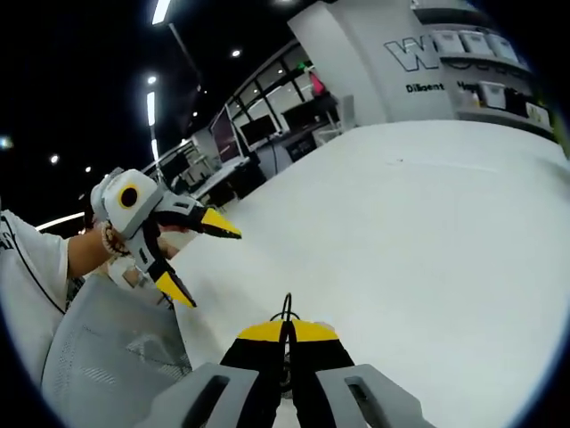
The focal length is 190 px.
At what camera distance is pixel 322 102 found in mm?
2041

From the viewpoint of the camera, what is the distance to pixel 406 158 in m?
0.404

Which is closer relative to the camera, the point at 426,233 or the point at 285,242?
the point at 426,233

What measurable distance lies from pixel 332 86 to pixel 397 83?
829 mm

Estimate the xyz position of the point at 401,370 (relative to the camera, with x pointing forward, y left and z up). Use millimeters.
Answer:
(104, -96, -122)

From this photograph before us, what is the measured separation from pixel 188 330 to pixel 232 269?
14.1 cm

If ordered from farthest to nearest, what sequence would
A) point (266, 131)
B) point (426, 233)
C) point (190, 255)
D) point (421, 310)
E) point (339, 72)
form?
point (266, 131)
point (339, 72)
point (190, 255)
point (426, 233)
point (421, 310)

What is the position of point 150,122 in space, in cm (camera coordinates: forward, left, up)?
(258.2, 271.5, 207.5)

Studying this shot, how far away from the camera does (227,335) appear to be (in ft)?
0.705

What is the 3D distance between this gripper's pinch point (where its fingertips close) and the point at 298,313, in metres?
0.090

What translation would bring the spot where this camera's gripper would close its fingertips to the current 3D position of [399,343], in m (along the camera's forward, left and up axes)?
(0.000, -0.097, -0.044)

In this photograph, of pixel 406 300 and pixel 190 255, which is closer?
pixel 406 300

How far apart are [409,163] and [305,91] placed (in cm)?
338.9

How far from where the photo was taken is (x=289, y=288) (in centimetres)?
24.5

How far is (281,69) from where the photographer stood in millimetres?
2728

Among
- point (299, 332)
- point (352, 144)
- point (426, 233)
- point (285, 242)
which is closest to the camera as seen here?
point (299, 332)

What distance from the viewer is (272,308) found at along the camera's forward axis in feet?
0.746

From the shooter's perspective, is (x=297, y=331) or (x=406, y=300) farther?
(x=406, y=300)

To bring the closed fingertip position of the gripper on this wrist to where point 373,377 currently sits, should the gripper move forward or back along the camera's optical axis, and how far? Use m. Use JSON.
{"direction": "back", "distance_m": 0.080}

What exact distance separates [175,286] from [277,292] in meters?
0.133

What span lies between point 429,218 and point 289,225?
0.260 m

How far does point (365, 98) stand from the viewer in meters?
1.676

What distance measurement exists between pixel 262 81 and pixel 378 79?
261.7cm

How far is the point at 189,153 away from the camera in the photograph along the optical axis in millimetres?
4273

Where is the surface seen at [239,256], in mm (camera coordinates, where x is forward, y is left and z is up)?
(365, 97, -58)

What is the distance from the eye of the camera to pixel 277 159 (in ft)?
6.661

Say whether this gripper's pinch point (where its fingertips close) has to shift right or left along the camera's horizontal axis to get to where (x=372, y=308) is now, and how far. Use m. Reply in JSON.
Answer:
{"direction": "right", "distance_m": 0.084}
